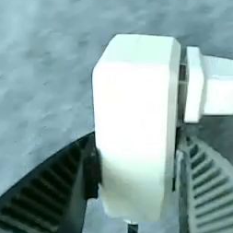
1. So how far is the white outlet block @ [136, 116] from point [193, 189] in cm?
approx. 2.5 cm
2. Point [70, 134] closer than 8.9 cm to the lens?
no
3. How far is point [218, 42] from me, looking through this camera in cm?
approx. 14.1 cm
4. What depth would a depth sensor at the camera report for the white outlet block @ [136, 116] in cm?
approx. 11.5 cm
5. Compute the depth of point [65, 128] in camera coordinates. I need it in cm.
approx. 16.7 cm
6. How far from the camera would you say point [193, 189] is in cm?
approx. 10.4 cm
